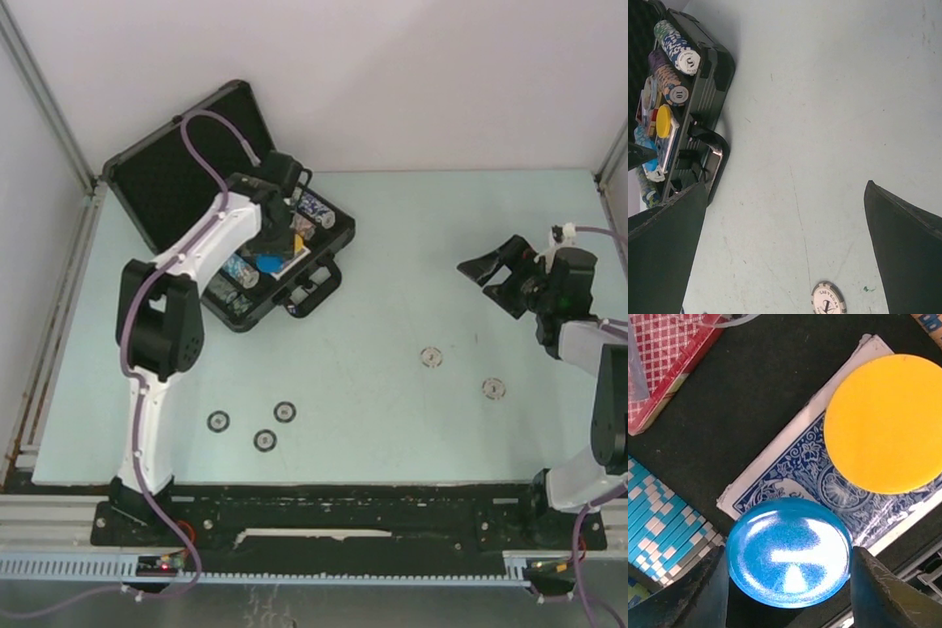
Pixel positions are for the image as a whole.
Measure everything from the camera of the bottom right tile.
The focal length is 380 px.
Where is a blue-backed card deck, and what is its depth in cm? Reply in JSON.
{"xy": [800, 466], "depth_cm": 14.9}
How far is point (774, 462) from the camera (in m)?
0.15
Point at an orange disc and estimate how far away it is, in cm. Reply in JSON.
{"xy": [895, 423], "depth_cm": 13.4}
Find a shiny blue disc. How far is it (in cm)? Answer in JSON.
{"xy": [789, 552], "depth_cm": 14.3}
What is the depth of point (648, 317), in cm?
12.9
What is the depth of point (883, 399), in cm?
13.1
